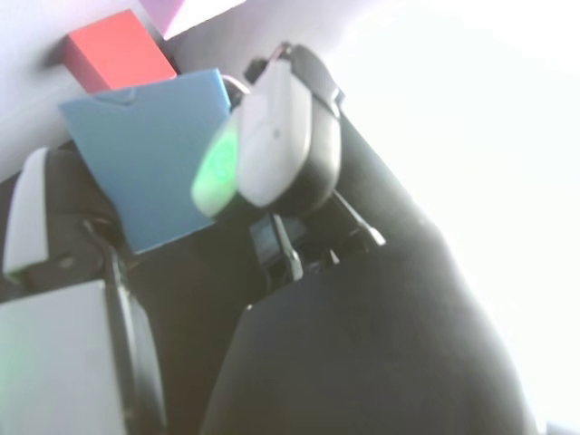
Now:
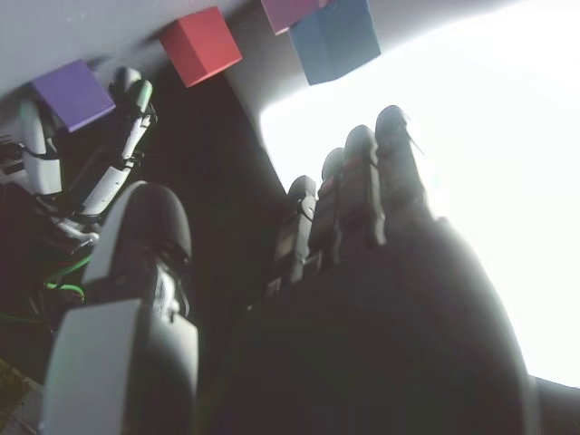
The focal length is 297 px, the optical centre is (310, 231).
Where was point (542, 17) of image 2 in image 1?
out of view
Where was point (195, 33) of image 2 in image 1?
[97, 51]
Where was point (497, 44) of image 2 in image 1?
[523, 14]
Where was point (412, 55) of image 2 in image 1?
[403, 45]
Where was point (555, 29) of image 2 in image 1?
out of view
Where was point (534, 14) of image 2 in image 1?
out of view
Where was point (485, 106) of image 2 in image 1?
[512, 103]
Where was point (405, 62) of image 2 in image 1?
[394, 54]
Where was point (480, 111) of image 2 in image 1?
[506, 111]
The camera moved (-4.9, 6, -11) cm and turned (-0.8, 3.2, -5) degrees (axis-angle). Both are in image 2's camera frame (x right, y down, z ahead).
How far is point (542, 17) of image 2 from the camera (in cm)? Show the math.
In image 1: out of view, so can't triangulate
Depth ≈ 32.1 cm
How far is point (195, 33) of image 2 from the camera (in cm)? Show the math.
In image 1: (97, 51)
Lens distortion: small
Corrected for the turn = (97, 51) rotated by (0.8, -3.2, 5) degrees = (87, 18)
Disparity in x = 87 − 195 = -108 px
Pixels from centre = 87 − 310 = -223 px
Depth = (focal length × move right − pixels from centre × move ahead) / disparity = (297 × (-4.9) − (-223) × (-11)) / (-108) = (-1455.3 − 2453) / (-108) = -3908.3 / (-108) = 36.2 cm
